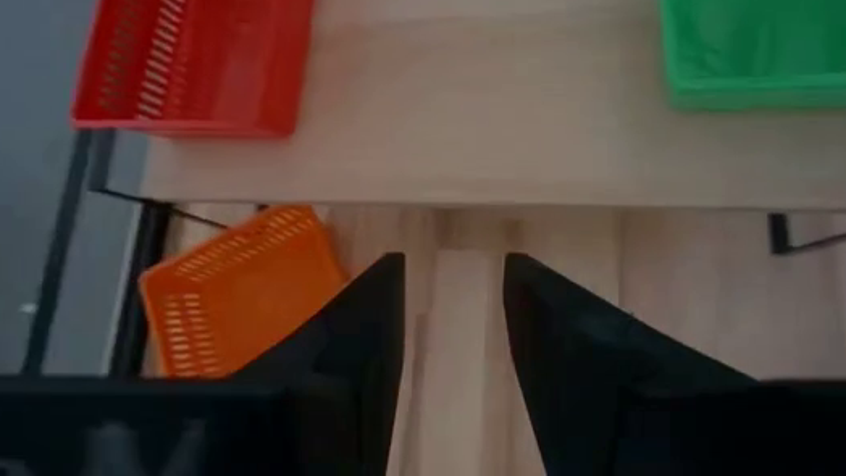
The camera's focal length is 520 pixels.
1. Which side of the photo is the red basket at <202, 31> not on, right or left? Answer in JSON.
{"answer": "right"}
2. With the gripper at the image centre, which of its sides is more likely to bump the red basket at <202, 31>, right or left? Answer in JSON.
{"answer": "left"}
